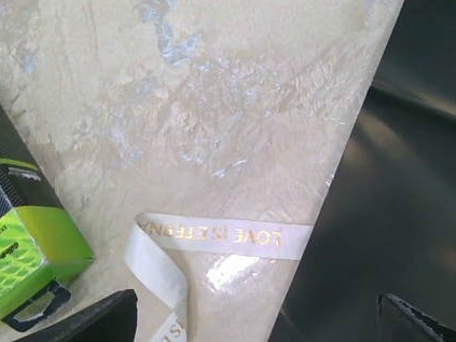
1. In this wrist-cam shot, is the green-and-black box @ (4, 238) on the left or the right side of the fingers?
Confirmed: left.
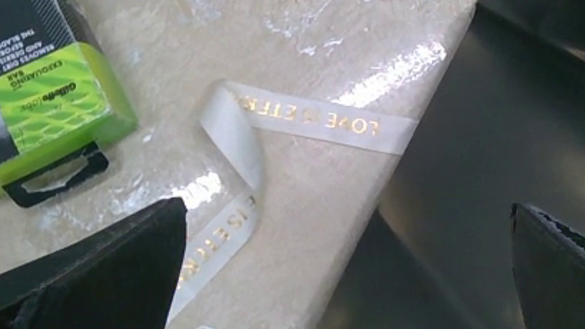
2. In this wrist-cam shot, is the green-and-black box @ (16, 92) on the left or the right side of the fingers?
Confirmed: left.
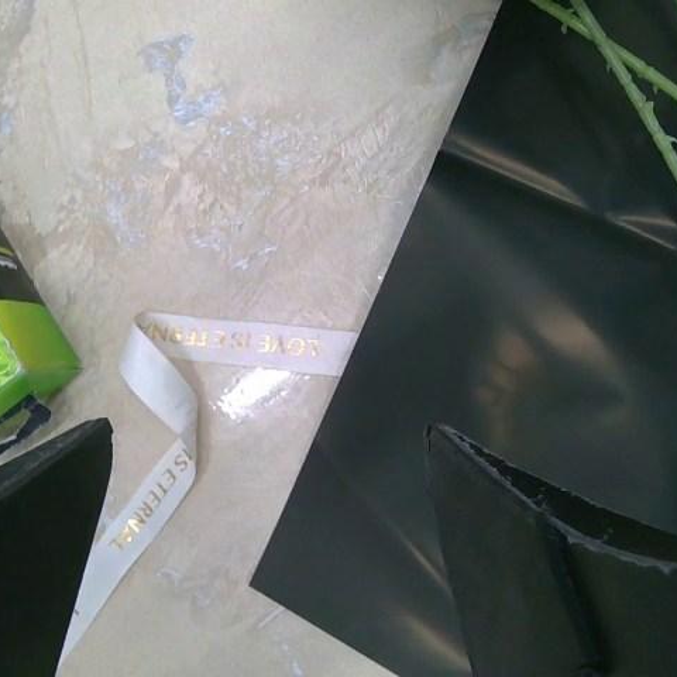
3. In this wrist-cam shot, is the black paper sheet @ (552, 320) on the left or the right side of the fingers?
Confirmed: right.
